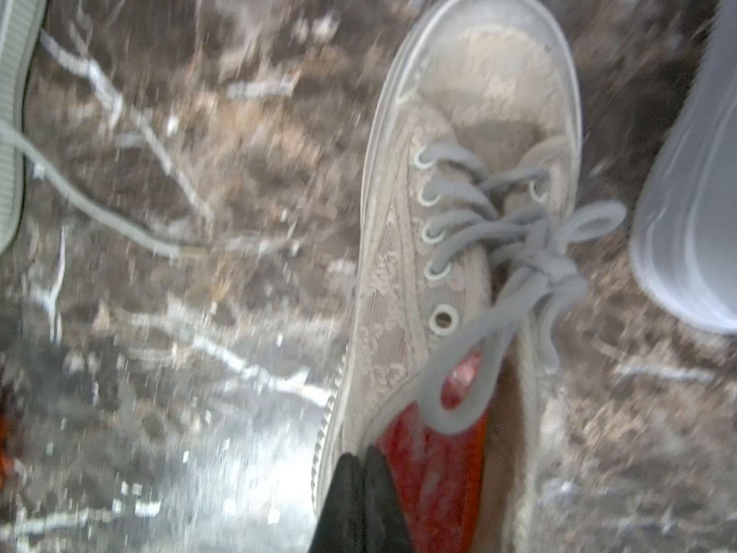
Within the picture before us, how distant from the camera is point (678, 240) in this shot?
154 millimetres

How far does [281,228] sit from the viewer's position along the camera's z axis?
8.05 inches

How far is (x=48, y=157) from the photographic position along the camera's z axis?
21.8cm

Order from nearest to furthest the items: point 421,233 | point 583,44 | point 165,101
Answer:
point 421,233, point 583,44, point 165,101

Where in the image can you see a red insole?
(437, 463)

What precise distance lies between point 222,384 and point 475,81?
0.682ft

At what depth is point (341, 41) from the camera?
0.649ft

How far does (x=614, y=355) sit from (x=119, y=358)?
0.298m

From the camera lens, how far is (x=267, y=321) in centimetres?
20.7

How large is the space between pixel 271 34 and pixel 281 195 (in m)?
0.090

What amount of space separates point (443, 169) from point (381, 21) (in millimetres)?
117

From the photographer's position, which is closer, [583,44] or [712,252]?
[712,252]

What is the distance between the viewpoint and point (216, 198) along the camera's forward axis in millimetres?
208

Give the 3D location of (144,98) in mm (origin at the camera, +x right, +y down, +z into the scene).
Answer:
(-143, -105, 210)

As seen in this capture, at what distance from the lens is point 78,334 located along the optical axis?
219mm

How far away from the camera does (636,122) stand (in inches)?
7.29

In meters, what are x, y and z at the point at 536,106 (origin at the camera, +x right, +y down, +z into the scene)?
(0.073, -0.069, 0.151)
